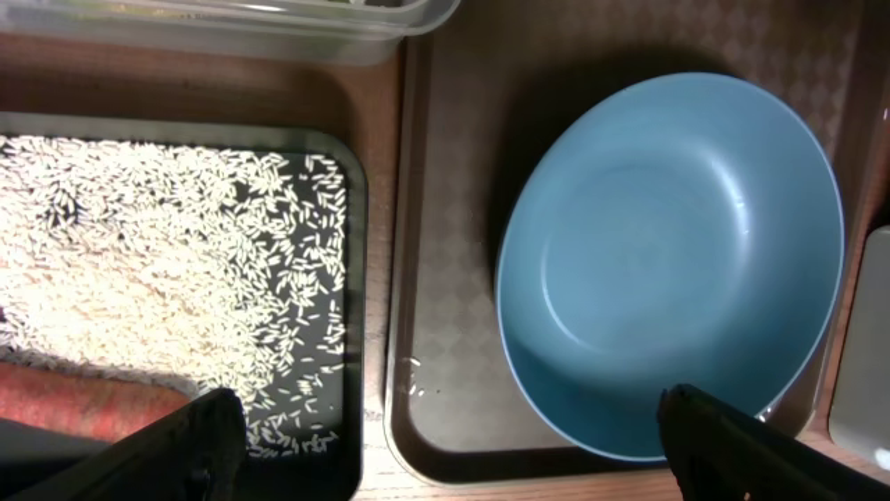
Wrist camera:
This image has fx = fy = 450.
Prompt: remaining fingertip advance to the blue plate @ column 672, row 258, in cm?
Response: About 17.9 cm along the axis.

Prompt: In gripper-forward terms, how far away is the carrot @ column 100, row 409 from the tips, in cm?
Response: 8.1 cm.

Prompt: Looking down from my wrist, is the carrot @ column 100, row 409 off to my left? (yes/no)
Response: yes

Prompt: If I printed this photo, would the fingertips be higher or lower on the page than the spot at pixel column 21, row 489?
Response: In the photo, the fingertips appear higher than the spot at pixel column 21, row 489.

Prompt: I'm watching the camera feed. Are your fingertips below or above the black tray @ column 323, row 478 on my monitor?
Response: The fingertips appear above the black tray @ column 323, row 478 in the image.

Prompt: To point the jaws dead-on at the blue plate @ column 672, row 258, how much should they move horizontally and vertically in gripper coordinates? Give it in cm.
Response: You'd move 14.0 cm right and 5.5 cm down.

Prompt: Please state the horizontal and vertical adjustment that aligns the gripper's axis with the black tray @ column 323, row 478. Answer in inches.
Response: Move the gripper 2.7 in left and 5.9 in down.

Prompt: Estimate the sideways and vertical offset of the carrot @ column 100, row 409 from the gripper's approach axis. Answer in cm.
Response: The alignment correction needed for the carrot @ column 100, row 409 in the gripper's frame is 15.9 cm left and 8.4 cm down.

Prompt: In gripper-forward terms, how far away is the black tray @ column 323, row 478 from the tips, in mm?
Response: 96 mm.

